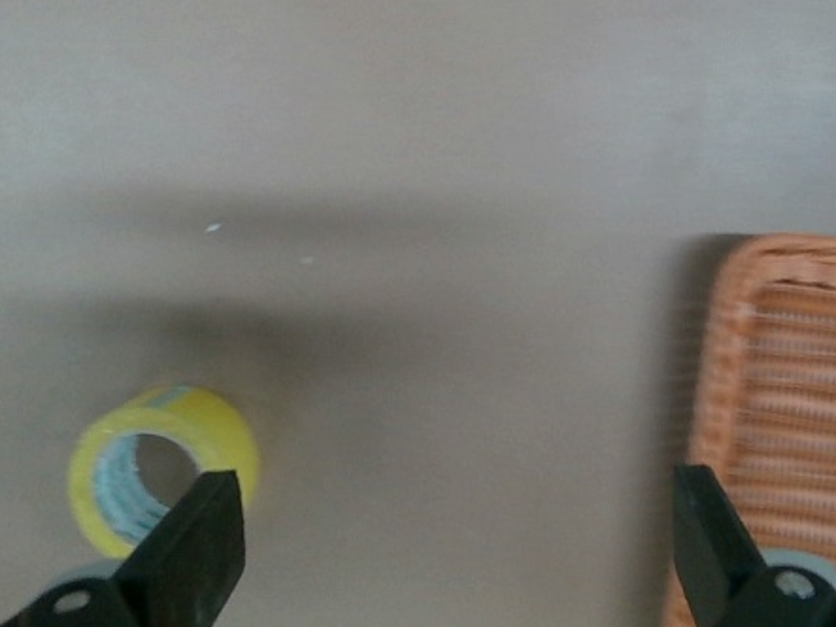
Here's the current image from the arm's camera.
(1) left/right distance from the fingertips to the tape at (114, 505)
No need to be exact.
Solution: 25 centimetres left
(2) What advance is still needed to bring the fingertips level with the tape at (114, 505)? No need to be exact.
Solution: 30 centimetres
